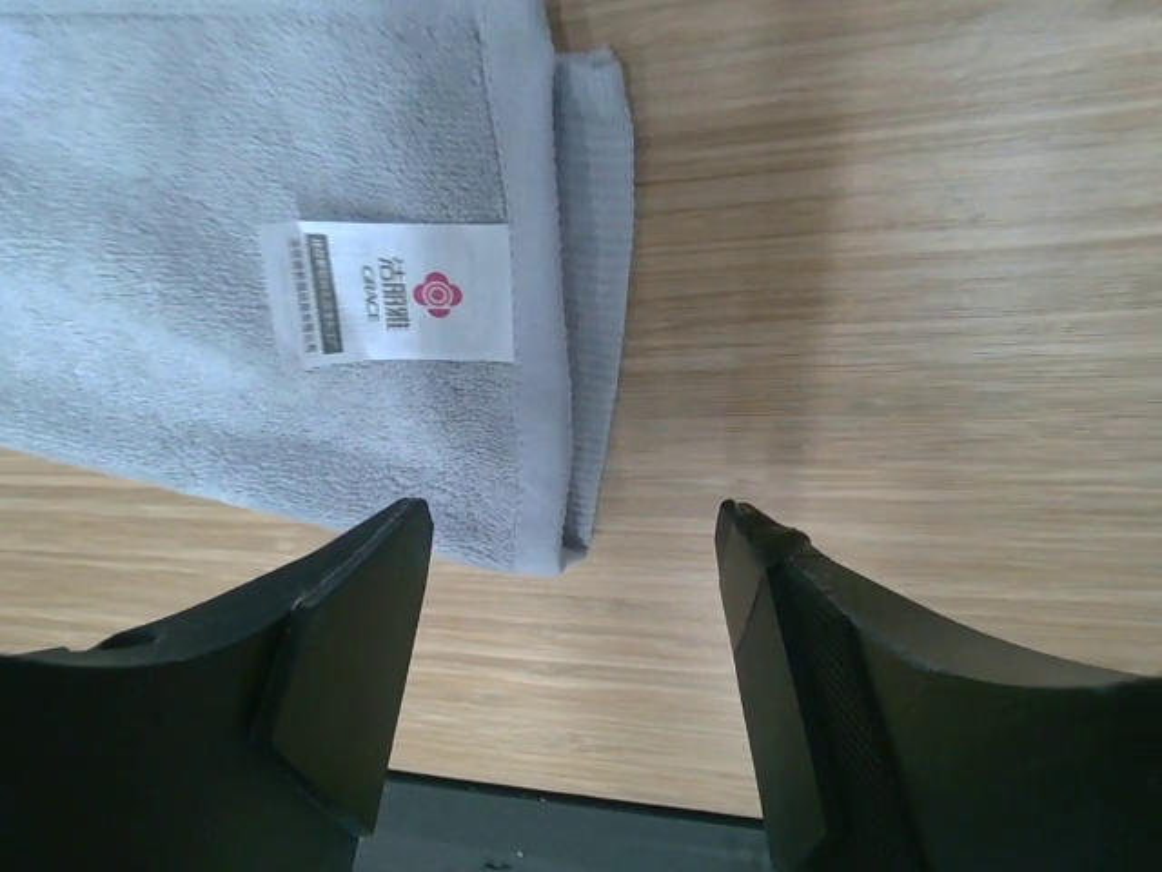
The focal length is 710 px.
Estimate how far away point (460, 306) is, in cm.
15.5
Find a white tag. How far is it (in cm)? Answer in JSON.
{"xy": [360, 291], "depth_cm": 15.8}
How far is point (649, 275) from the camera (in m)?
0.14
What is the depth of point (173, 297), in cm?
17.1
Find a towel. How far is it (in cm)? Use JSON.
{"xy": [171, 128], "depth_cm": 15.1}
